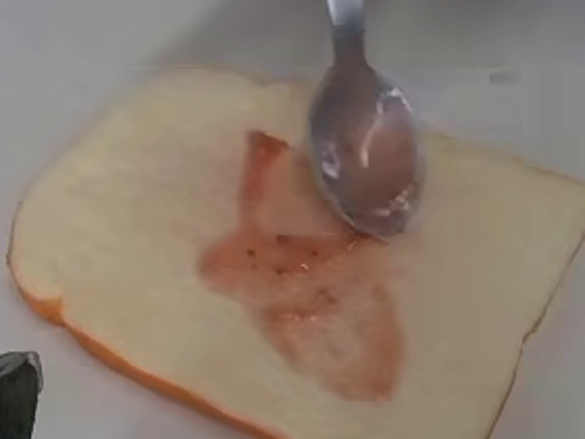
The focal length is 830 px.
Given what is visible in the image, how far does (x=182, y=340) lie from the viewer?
0.19 meters

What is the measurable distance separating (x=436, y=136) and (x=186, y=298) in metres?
0.09

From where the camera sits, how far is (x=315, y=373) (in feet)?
0.62

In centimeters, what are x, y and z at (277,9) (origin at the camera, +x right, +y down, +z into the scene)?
(-0.6, -7.2, 29.4)

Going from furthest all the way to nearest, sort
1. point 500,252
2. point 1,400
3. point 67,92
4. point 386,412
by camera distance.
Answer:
point 67,92 > point 500,252 > point 386,412 > point 1,400

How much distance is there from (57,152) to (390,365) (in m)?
0.12

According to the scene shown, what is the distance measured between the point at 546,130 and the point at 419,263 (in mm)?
75

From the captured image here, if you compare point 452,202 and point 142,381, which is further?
point 452,202

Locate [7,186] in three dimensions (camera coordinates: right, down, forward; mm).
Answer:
(-82, -9, 236)

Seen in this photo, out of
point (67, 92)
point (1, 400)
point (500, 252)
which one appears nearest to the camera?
point (1, 400)

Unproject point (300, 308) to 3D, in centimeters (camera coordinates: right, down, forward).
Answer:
(0.2, 2.2, 20.0)

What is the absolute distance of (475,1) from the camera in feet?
0.99

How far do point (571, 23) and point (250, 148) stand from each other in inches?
5.18

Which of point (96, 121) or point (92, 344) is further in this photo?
point (96, 121)

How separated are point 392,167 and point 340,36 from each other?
0.113 feet

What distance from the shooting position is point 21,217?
215 mm

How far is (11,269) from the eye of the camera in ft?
0.68

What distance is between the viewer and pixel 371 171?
0.21 metres

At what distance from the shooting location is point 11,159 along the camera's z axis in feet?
0.80

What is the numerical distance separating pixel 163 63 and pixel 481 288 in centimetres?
13.0

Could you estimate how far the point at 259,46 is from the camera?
0.28 metres

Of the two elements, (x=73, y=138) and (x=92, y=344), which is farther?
(x=73, y=138)

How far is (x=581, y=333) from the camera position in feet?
0.68
